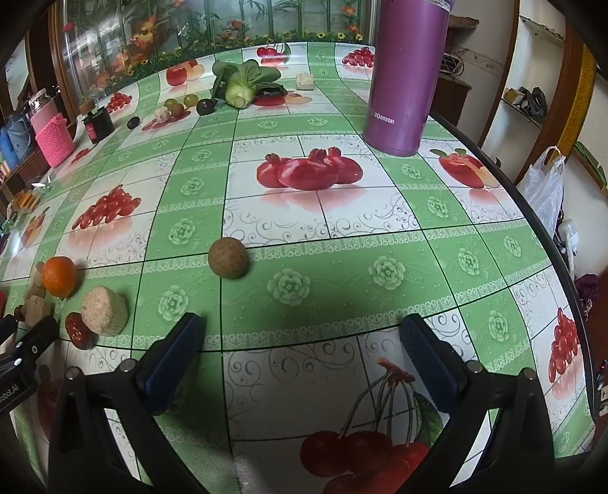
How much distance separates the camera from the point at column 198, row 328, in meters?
0.101
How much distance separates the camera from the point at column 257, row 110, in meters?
0.273
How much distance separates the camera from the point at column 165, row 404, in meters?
0.059
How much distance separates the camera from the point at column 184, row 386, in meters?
0.089
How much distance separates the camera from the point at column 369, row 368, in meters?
0.097
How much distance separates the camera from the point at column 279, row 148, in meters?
0.206
